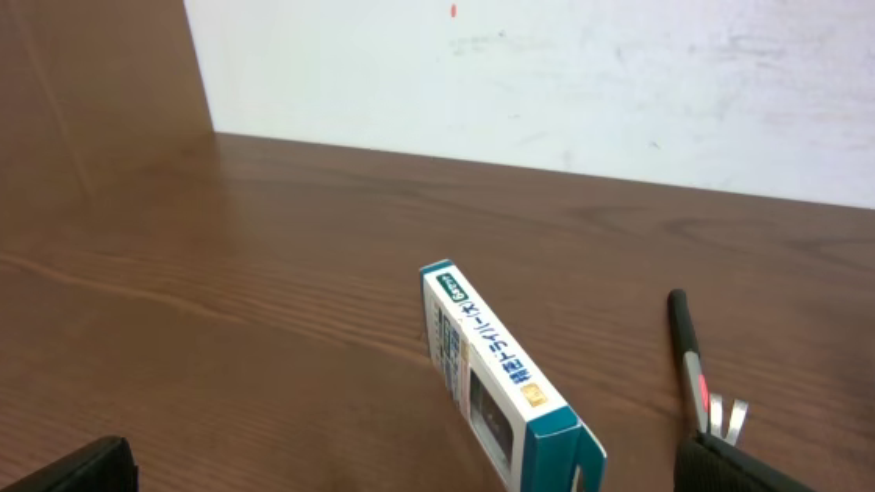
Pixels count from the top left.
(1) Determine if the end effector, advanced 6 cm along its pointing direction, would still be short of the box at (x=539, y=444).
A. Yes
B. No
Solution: A
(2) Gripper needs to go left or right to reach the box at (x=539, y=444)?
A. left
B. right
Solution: B
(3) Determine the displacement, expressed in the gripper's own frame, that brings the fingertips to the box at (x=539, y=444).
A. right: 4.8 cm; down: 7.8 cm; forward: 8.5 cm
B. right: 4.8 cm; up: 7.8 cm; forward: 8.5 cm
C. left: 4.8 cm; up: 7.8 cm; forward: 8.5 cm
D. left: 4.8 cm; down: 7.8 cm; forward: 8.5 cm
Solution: A
